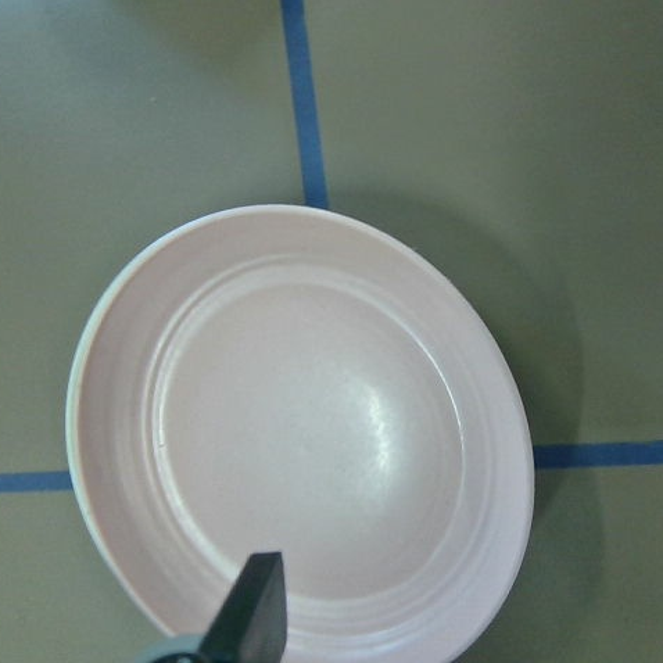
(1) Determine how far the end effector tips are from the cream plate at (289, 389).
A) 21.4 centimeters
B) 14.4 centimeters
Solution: B)
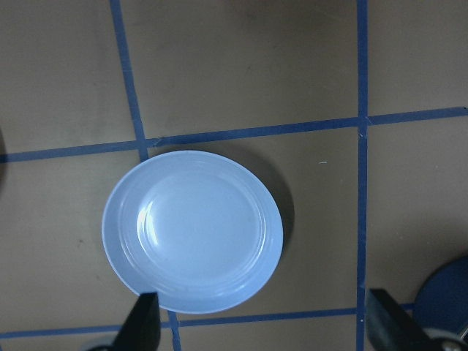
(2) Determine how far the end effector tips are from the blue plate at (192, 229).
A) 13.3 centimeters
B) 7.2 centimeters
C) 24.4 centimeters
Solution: C)
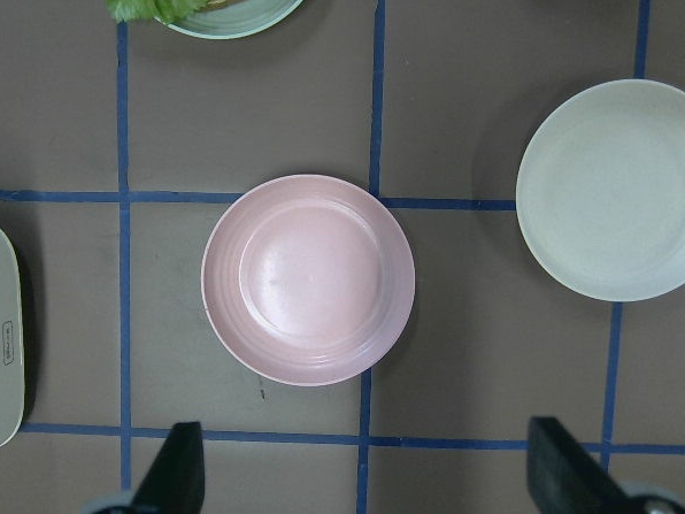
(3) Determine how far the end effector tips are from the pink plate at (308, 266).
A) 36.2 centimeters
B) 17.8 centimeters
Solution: A)
